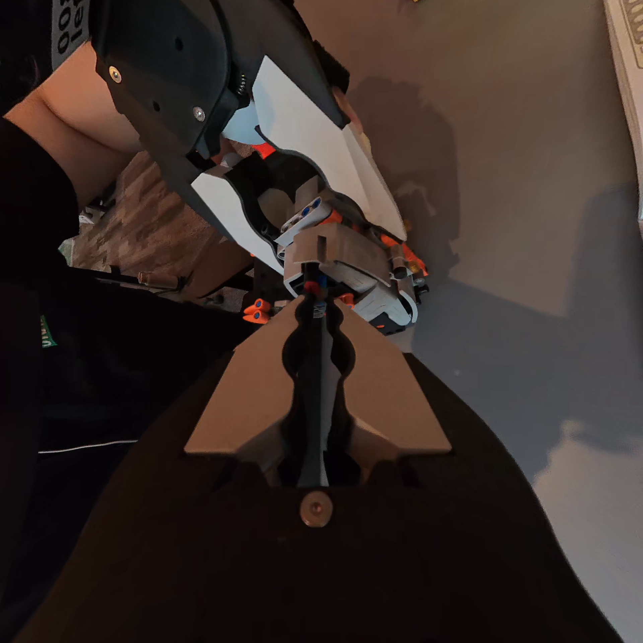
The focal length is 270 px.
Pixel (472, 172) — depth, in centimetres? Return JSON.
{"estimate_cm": 20.7}

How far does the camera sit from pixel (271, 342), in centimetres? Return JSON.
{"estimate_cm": 10.0}

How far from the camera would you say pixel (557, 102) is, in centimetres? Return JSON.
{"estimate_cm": 17.8}

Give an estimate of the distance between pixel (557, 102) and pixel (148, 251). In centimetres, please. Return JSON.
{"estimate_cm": 282.4}

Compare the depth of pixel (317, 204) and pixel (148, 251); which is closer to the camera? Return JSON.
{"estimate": "pixel (317, 204)"}

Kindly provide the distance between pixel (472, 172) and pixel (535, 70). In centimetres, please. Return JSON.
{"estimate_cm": 7.1}

